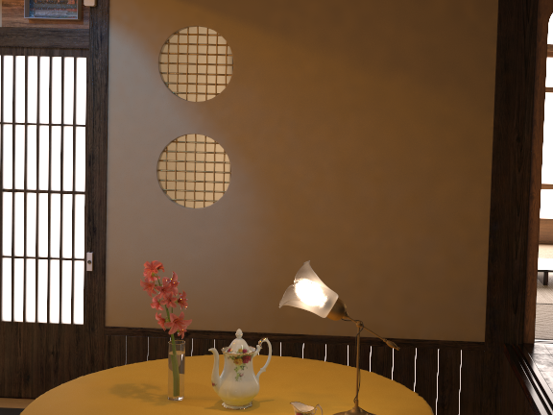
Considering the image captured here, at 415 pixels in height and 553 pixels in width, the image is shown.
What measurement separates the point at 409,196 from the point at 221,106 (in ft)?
3.80

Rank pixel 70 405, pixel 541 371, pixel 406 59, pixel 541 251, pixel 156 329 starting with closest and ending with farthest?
pixel 70 405 < pixel 541 371 < pixel 406 59 < pixel 156 329 < pixel 541 251

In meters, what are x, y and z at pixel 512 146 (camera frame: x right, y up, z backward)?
(1.28, 0.33, -4.55)

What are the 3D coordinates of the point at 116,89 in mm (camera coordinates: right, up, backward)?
(-887, 658, -4820)

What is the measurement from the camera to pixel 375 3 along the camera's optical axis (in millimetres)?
4582

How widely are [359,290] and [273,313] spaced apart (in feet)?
1.65

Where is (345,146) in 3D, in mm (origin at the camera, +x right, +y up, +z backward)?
(379, 337, -4680)

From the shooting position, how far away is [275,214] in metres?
4.77

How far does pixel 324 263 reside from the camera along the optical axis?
15.6ft

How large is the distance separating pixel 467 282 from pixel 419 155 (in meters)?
0.76

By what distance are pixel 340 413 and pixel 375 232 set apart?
2.08 meters

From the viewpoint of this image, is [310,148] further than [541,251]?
No

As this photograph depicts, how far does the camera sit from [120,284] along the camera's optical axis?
4.92 m

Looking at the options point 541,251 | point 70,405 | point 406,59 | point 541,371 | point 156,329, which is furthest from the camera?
point 541,251

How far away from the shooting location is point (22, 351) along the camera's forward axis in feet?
16.6

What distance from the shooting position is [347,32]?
182 inches

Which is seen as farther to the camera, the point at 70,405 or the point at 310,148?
the point at 310,148

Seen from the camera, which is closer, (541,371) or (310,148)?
(541,371)

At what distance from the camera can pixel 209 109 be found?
4760mm

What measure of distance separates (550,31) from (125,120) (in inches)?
374

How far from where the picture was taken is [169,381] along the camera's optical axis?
2877mm

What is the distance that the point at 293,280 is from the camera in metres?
4.79

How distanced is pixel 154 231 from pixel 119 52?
1019 mm
